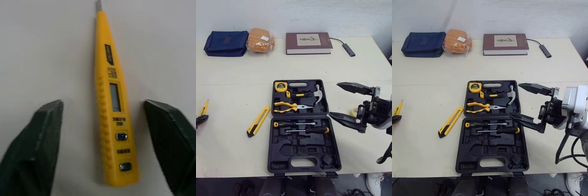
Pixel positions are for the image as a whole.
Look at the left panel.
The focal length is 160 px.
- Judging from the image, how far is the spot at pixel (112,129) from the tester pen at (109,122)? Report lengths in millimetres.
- The distance is about 4 millimetres.
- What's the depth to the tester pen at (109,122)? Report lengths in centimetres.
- 8.3 centimetres.
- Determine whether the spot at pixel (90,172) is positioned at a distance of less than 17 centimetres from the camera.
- yes
